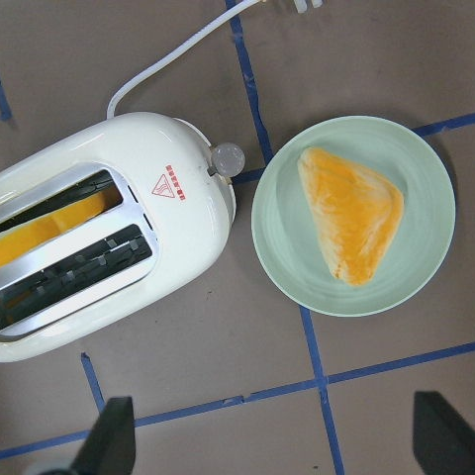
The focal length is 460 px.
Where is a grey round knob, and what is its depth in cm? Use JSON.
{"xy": [227, 157], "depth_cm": 32.7}
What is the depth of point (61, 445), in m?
0.525
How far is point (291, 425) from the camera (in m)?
0.516
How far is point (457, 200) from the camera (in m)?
0.467
